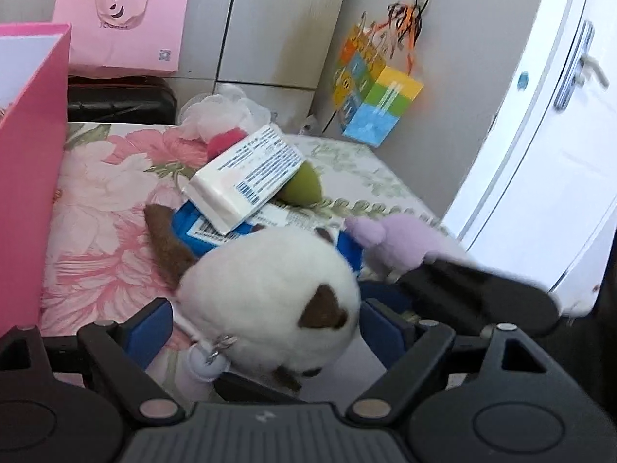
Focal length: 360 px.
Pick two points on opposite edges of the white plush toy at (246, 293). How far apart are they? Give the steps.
Physical size ≈ 5.6 cm
Opposite edges: (235, 364), (256, 231)
Size in pixels = √((256 − 235)² + (364 − 231)²) = 135 px
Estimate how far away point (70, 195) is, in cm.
24.6
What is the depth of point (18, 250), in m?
0.13
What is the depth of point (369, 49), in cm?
73.6
